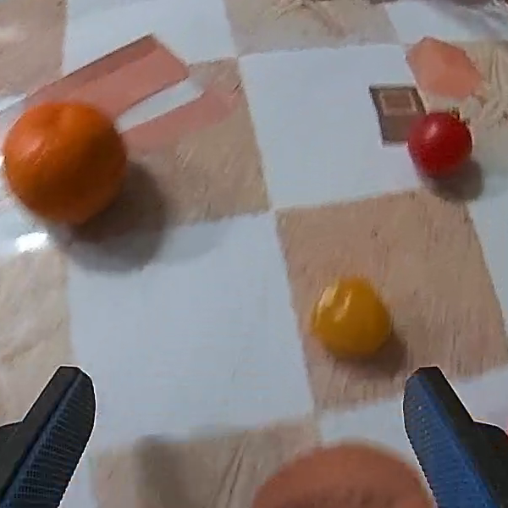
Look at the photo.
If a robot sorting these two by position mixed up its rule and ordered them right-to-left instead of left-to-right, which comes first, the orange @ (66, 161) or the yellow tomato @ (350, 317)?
the yellow tomato

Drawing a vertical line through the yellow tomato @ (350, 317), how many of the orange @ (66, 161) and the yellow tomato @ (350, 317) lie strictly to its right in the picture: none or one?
none

